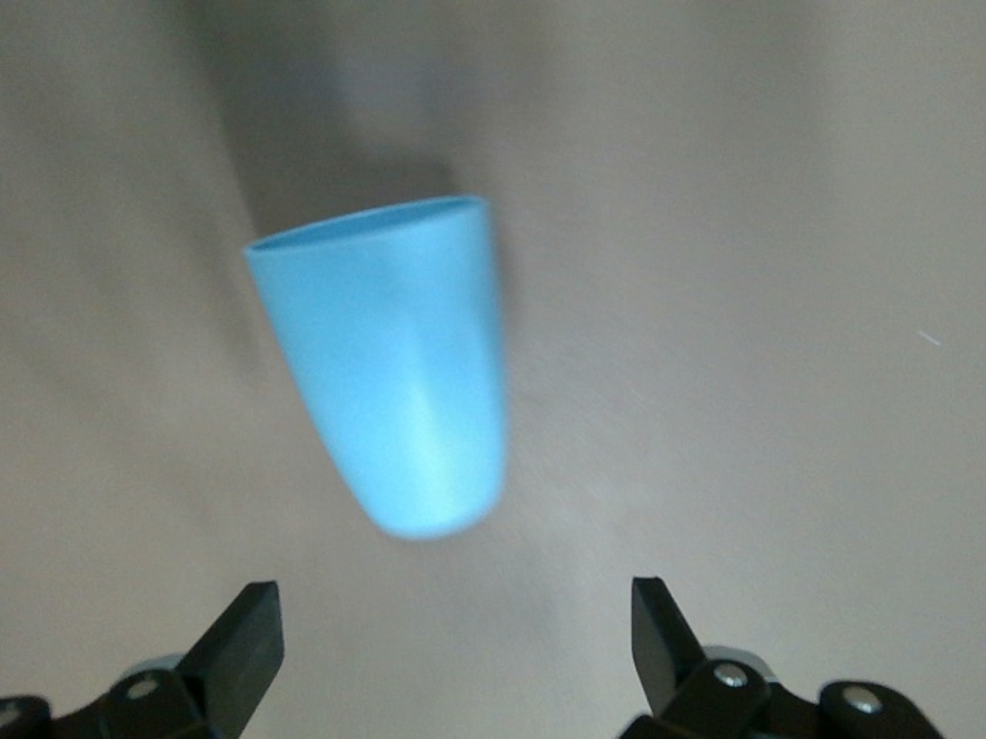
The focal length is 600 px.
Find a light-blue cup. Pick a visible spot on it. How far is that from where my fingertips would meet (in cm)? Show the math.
Where the fingertips would meet: at (457, 588), depth: about 16.4 cm
Light-blue cup: at (381, 299), depth: about 16.1 cm
Ahead = object depth - fingertip depth = 16.1 - 16.4 = -0.3 cm
Right of the fingertips: about -2.0 cm
Down from the fingertips: about -7.9 cm
Total distance = sqrt(ahead^2 + right^2 + down^2) = sqrt((-0.3)^2 + (-2.0)^2 + (-7.9)^2) = 8.2 cm
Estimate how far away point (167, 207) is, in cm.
22.1
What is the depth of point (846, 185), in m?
0.242
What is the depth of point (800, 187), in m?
0.241
